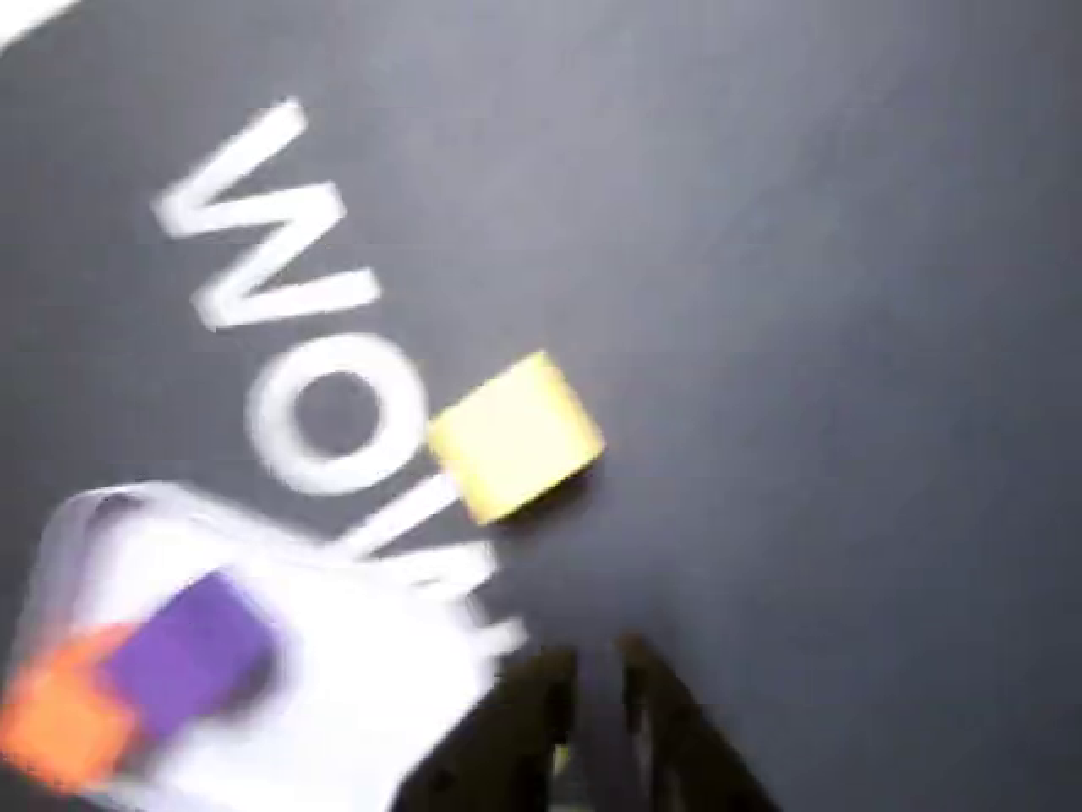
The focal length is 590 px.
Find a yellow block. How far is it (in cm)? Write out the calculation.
Location: (519, 432)
Opposite edges: (480, 386), (546, 489)
Apparent span = sqrt((546 - 480)^2 + (489 - 386)^2) = 122 px
Real span: about 2.7 cm
Distance = focal length * real span / apparent span = 590 * 2.7 / 122 = 13.1 cm
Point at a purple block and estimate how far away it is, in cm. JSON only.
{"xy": [200, 650], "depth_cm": 13.3}
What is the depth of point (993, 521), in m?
0.149
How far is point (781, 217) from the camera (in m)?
0.139
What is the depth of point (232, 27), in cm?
13.7
